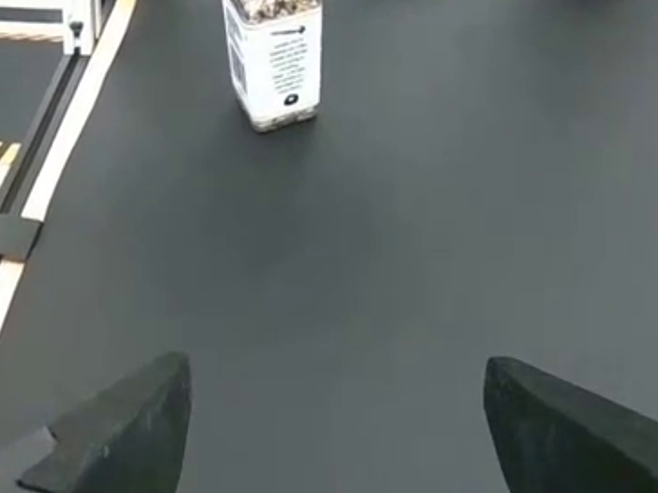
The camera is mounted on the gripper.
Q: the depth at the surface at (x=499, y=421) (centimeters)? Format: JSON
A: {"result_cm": 10.1}
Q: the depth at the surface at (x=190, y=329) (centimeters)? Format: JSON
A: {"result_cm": 27.7}
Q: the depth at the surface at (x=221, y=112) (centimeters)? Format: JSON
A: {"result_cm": 35.8}
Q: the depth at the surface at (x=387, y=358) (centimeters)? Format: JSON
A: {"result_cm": 27.1}
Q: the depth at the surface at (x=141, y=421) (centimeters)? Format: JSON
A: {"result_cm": 7.5}
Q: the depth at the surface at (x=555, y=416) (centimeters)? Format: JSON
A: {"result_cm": 8.4}
